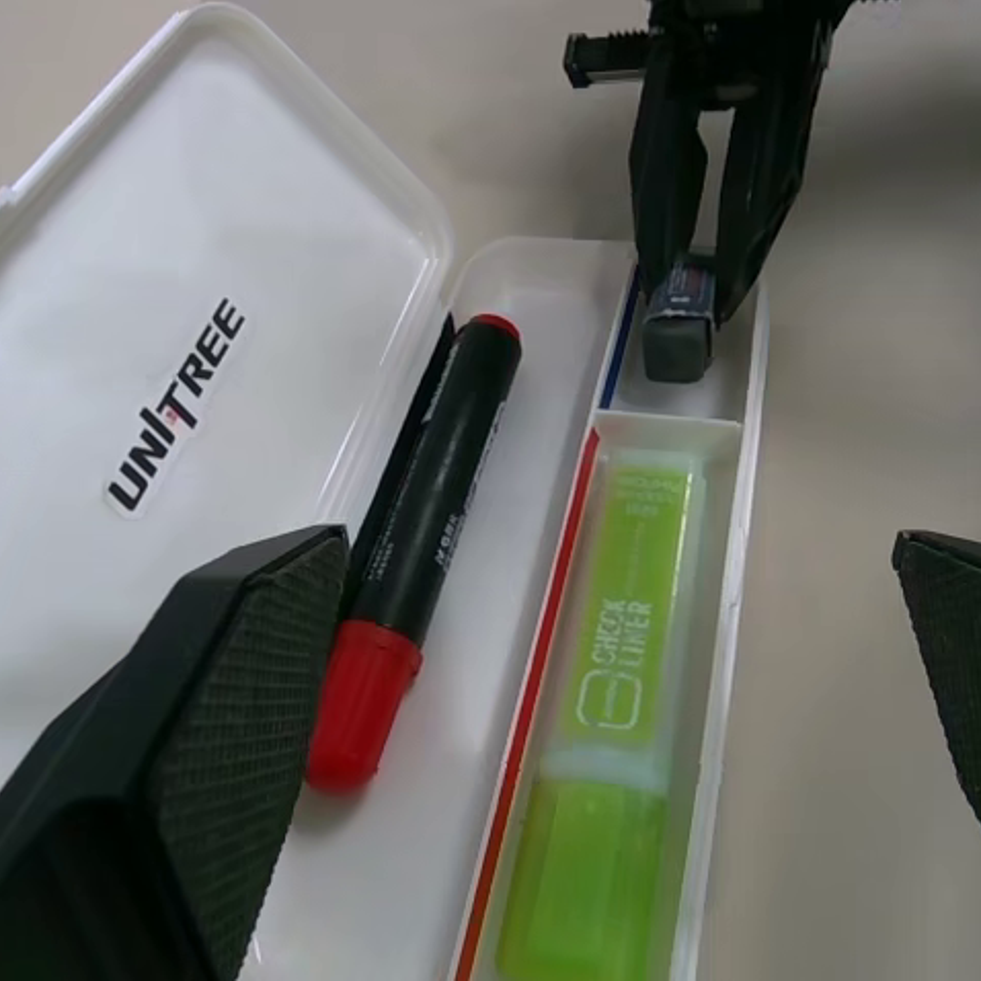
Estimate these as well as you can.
the red marker at pixel column 407, row 555 tip-to-tip length: 111 millimetres
the red marker at pixel column 407, row 555 physical width: 15 millimetres
depth reading for the red marker at pixel column 407, row 555: 161 millimetres
